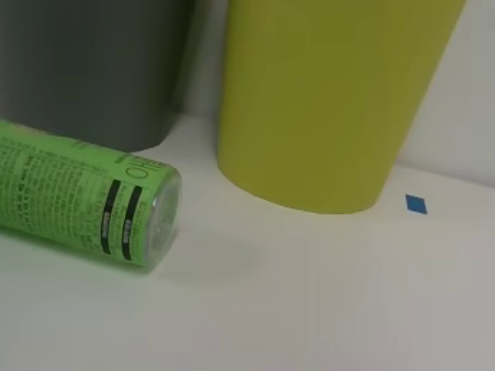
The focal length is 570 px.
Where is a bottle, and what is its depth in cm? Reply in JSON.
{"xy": [125, 207], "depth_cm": 31.5}
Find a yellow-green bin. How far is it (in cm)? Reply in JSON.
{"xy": [334, 25], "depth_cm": 38.4}
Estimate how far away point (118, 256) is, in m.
0.335
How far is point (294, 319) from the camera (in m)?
0.338
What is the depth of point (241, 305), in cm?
34.0
